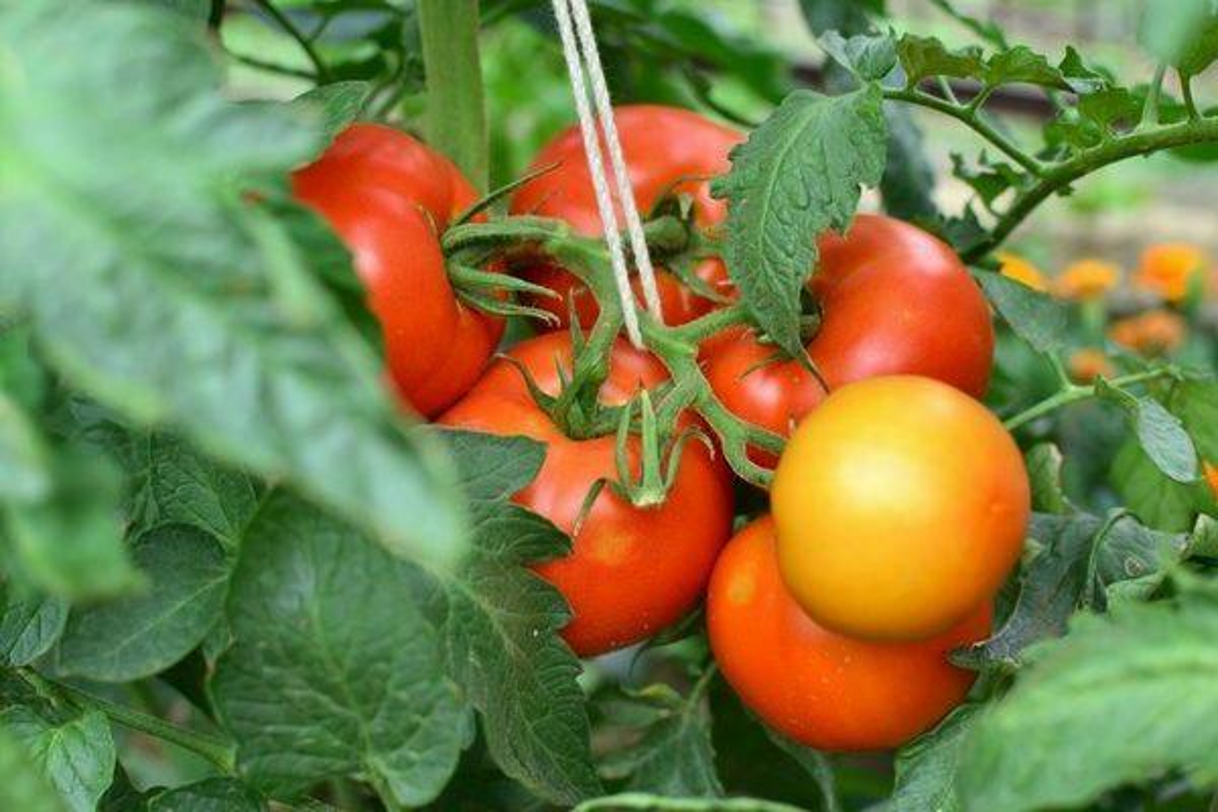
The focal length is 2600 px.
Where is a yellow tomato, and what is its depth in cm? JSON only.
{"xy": [898, 508], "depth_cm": 61.6}
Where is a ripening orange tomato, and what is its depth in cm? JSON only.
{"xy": [825, 660], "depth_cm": 67.2}
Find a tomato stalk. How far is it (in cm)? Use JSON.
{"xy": [610, 323], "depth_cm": 69.1}
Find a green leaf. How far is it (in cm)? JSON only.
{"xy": [516, 626], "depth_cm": 65.4}
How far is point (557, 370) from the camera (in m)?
0.696
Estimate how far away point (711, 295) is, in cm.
71.6
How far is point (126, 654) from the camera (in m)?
0.621
